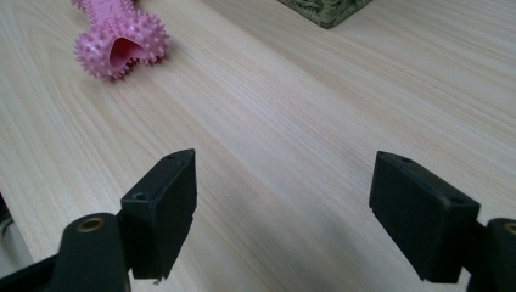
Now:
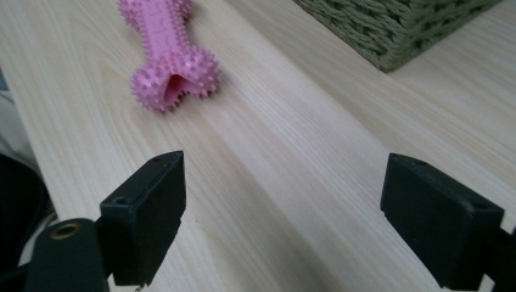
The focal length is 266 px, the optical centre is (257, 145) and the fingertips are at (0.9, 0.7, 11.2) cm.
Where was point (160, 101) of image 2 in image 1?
[106, 64]
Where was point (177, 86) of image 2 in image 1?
[125, 54]
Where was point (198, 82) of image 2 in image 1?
[144, 43]
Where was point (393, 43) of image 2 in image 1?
out of view
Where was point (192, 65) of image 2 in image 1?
[136, 26]
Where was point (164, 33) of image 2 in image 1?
[108, 3]
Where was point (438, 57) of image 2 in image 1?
[372, 12]
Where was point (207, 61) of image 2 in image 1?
[151, 23]
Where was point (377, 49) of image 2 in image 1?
[316, 5]
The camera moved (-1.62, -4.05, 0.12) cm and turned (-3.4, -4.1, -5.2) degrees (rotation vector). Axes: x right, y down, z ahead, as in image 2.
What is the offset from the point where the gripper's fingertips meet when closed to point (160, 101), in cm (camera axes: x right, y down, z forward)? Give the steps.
Same point in image 1: (106, 64)
Lens distortion: small
Without the rotation = (106, 64) rotated by (3.4, 4.1, 5.2) degrees = (136, 37)
Shift in y = 37 - 101 = -64 px
Pixels from centre = 37 - 145 = -108 px
Depth = (focal length * move down - pixels from centre * move ahead) / shift = (266 * (-4.05) - (-108) * 0.12) / (-64) = (-1077.3 - (-12.96)) / (-64) = -1064.34 / (-64) = 16.6 cm
Right of the camera = (x - centre x) * depth / focal length = (160 - 257) * 16.6 / 266 = -6.1 cm
Down from the camera = (y - centre y) * depth / focal length = (101 - 145) * 16.6 / 266 = -2.7 cm
From the fingertips = (right, down, depth) - fingertips = (-6.1, -2.7, 16.6) - (0.9, 0.7, 11.2) = (-7.0, -3.4, 5.4) cm
Between the fingers? no
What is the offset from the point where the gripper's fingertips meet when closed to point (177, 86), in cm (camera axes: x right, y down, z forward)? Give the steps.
Same point in image 1: (125, 54)
Lens distortion: small
Without the rotation = (125, 54) rotated by (3.4, 4.1, 5.2) degrees = (154, 28)
Shift in y = 28 - 86 = -58 px
Pixels from centre = 28 - 145 = -117 px
Depth = (focal length * move down - pixels from centre * move ahead) / shift = (266 * (-4.05) - (-117) * 0.12) / (-58) = (-1077.3 - (-14.04)) / (-58) = -1063.26 / (-58) = 18.3 cm
Right of the camera = (x - centre x) * depth / focal length = (177 - 257) * 18.3 / 266 = -5.5 cm
Down from the camera = (y - centre y) * depth / focal length = (86 - 145) * 18.3 / 266 = -4.1 cm
From the fingertips = (right, down, depth) - fingertips = (-5.5, -4.1, 18.3) - (0.9, 0.7, 11.2) = (-6.4, -4.8, 7.1) cm
Between the fingers? no
